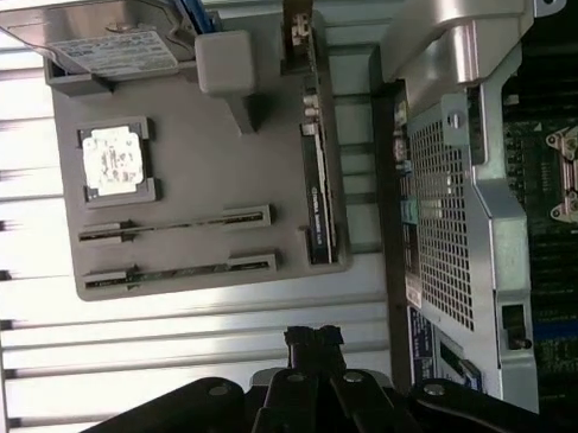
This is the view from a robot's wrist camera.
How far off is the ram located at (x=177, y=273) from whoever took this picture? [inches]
14
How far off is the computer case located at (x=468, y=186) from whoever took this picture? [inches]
9
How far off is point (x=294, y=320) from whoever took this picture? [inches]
15
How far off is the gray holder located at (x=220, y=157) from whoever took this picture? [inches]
14
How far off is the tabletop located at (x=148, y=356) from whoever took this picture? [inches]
15
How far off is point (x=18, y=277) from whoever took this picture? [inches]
15
